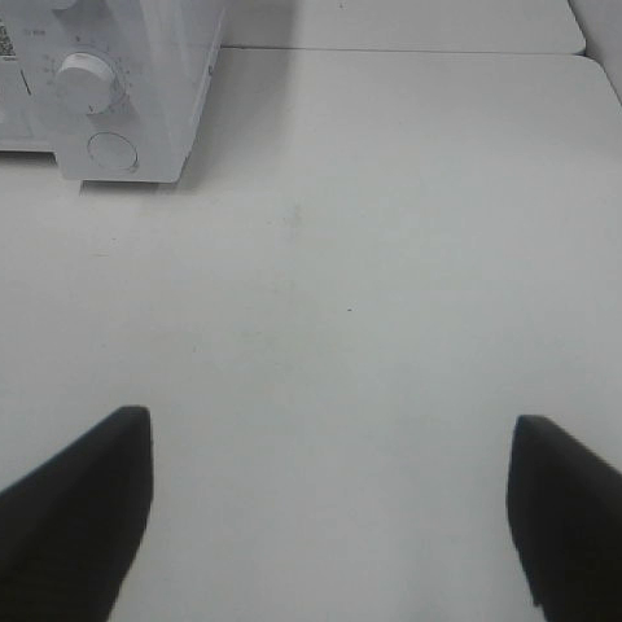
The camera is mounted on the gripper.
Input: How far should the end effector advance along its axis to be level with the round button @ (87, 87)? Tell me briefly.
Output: That'd be 35.3 centimeters.
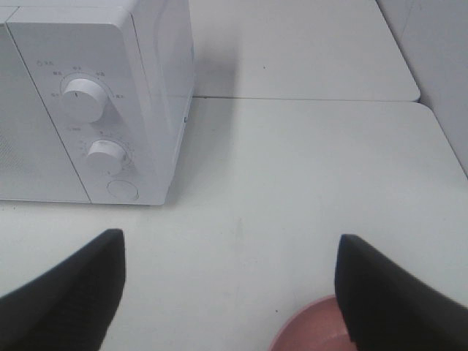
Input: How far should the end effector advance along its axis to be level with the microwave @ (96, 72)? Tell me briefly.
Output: That'd be 22.4 centimeters.
